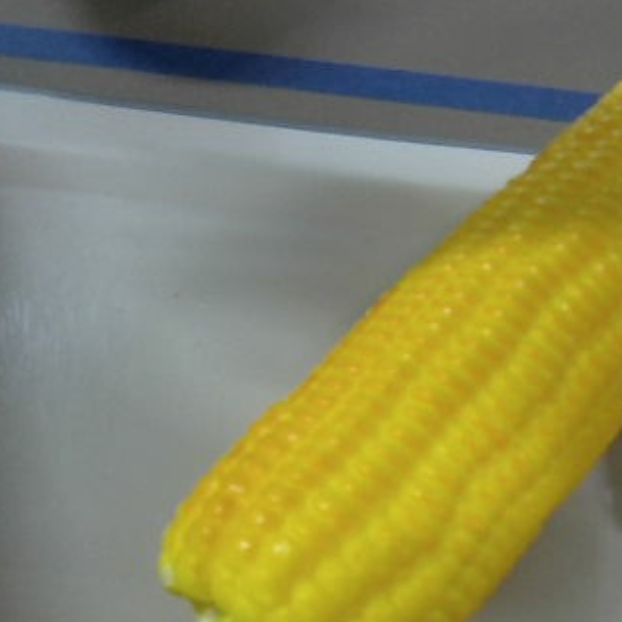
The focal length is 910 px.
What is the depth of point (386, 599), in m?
0.135
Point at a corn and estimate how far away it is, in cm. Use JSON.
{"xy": [368, 513], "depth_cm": 13.7}
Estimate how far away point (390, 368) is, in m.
0.148
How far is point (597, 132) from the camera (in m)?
0.174
